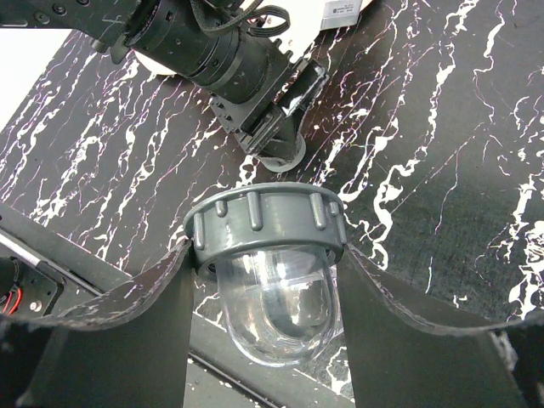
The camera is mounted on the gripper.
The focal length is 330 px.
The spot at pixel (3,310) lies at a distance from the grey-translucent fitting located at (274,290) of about 51.6cm.
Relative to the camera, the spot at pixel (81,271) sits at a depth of 45.2cm.
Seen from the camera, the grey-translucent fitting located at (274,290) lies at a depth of 11.3cm.
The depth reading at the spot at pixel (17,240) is 51.2cm.
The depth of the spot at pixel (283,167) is 39.0cm.
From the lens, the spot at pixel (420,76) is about 38.5cm away.
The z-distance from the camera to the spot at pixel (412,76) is 38.8cm.
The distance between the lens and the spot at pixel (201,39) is 23.2cm.
